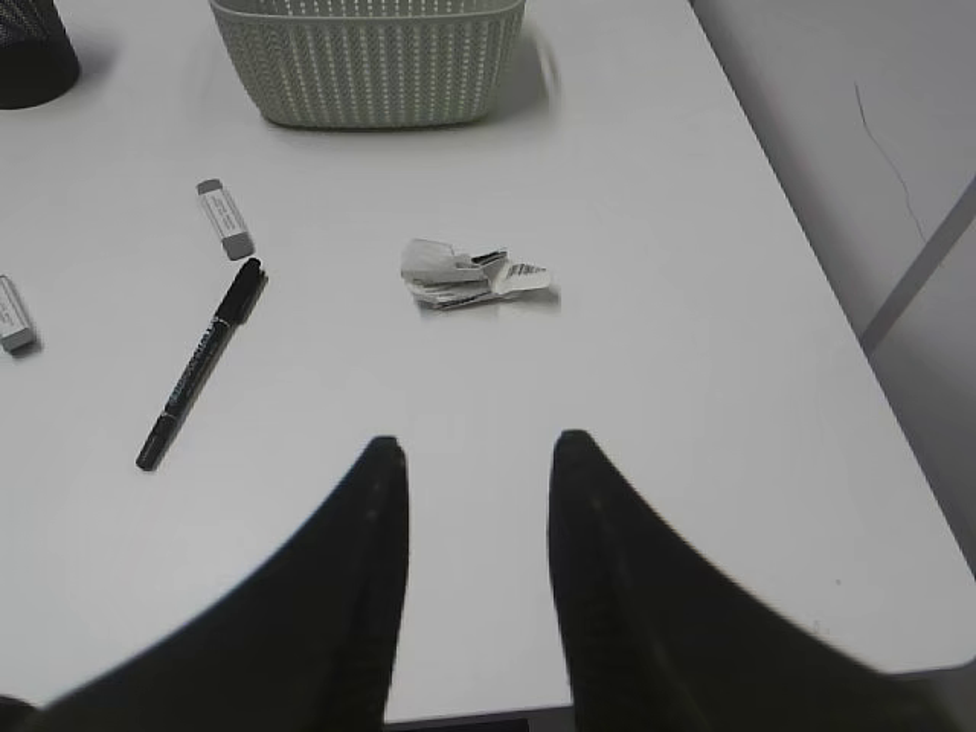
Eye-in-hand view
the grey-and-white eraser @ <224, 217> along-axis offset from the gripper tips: 13.2 in.
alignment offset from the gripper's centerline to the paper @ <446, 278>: Left 0.6 in / down 2.7 in.
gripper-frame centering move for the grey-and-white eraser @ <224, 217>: Left 5.7 in / down 1.8 in.
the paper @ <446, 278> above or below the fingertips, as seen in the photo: Above.
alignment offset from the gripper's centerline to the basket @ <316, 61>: Left 3.7 in / up 1.4 in.
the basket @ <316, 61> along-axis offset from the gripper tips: 15.3 in.
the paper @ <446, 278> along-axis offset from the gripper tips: 11.5 in.
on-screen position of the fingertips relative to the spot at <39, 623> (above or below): Above.
